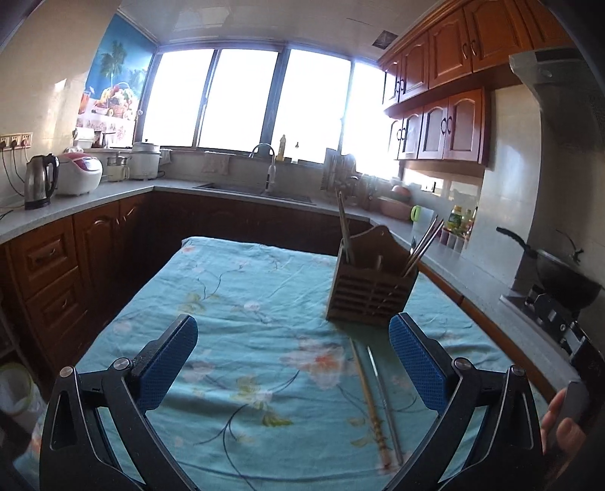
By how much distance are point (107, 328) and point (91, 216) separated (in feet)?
2.76

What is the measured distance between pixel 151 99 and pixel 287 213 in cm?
190.8

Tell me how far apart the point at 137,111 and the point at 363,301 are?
2.50m

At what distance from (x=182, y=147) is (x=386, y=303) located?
83.21 inches

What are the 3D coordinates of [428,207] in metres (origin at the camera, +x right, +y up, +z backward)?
(1.058, 0.313, -1.564)

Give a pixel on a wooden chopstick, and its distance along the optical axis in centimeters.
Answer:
(369, 400), 24.1 centimeters

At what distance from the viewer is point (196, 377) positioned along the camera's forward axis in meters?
0.24

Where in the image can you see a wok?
(563, 272)

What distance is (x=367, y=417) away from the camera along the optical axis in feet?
0.71

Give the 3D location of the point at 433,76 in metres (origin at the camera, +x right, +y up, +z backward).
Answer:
(0.822, 0.997, -0.882)

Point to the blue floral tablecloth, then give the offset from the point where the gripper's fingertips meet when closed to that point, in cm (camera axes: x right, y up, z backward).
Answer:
(242, 310), offset (-8.5, -7.5, -26.4)

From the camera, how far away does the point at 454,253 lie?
931 millimetres

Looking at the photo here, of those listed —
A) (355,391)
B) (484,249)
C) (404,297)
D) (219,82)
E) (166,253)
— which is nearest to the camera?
(355,391)

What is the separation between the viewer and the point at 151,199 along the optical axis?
4.271 ft

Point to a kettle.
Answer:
(40, 181)

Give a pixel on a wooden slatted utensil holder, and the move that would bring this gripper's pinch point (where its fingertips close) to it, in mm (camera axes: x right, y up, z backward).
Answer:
[373,287], offset (142, -34, -253)

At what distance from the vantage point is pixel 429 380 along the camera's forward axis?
6.4cm

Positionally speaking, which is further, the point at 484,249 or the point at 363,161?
the point at 363,161

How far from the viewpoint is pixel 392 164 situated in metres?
1.98

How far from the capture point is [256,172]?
179.3cm

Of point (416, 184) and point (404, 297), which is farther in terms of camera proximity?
point (416, 184)

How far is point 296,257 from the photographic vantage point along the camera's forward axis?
26.73 inches
